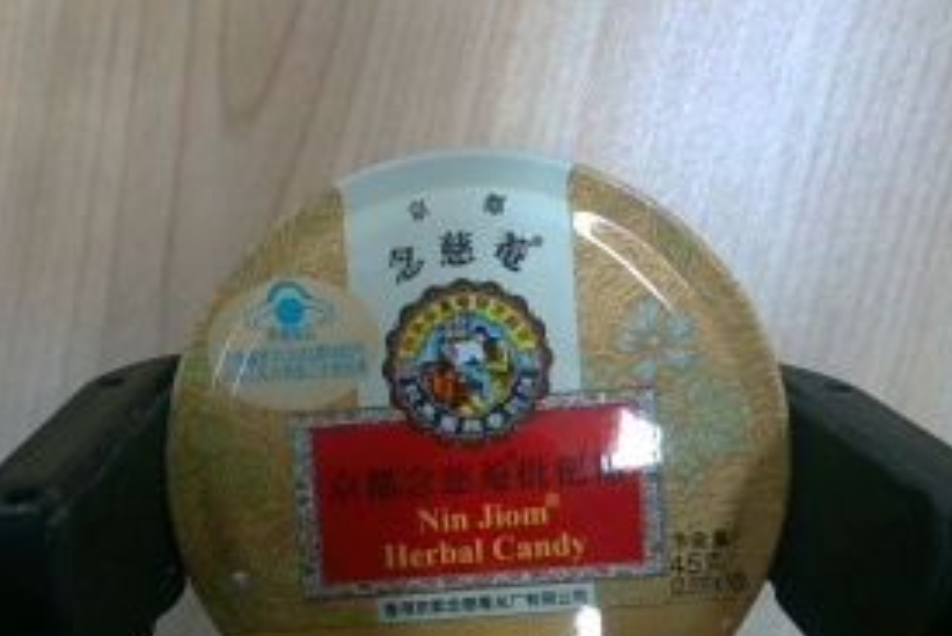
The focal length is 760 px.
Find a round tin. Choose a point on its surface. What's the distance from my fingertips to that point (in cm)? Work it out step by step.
Where the fingertips would meet: pixel (457, 433), depth ≈ 11.4 cm
Round tin: pixel (477, 446), depth ≈ 8.0 cm
Forward = object depth − fingertip depth = 8.0 − 11.4 = -3.4 cm
Right of the fingertips ≈ -0.1 cm
Down from the fingertips ≈ -0.1 cm
Total distance = √(forward² + right² + down²) = √((-3.4)² + (-0.1)² + (-0.1)²) = 3.4 cm
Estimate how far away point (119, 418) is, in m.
0.080
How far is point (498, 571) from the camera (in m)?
0.082
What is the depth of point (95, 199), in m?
0.108
